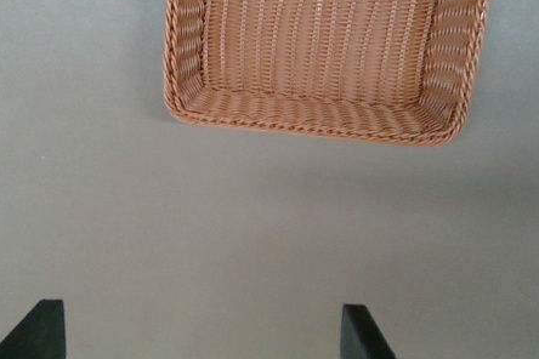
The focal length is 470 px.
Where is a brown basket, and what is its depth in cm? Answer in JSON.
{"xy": [324, 18], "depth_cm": 56.6}
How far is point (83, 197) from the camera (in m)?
0.636
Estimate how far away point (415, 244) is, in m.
0.639
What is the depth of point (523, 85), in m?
0.583
